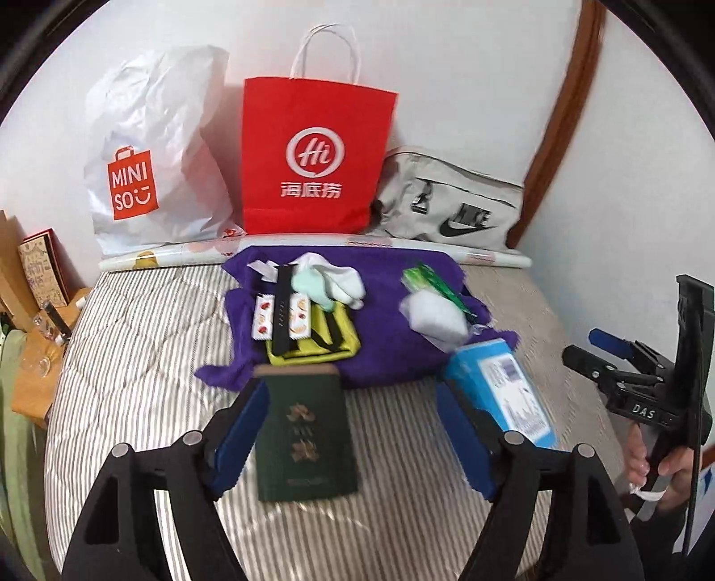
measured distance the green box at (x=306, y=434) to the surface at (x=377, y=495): 10.8 cm
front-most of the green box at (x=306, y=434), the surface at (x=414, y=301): the green box at (x=306, y=434)
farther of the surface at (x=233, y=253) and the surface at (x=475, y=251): the surface at (x=475, y=251)
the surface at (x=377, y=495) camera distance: 22.5 cm
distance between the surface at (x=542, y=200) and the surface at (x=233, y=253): 78.1 cm
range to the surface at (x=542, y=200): 59.7 cm
